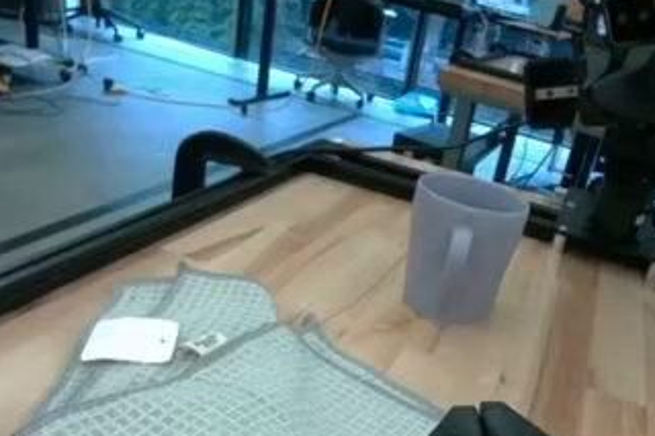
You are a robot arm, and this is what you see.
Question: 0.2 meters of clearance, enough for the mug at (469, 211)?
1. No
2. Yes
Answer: 2.

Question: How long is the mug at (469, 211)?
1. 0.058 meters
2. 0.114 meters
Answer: 2.

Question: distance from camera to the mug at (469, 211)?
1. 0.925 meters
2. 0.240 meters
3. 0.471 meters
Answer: 3.

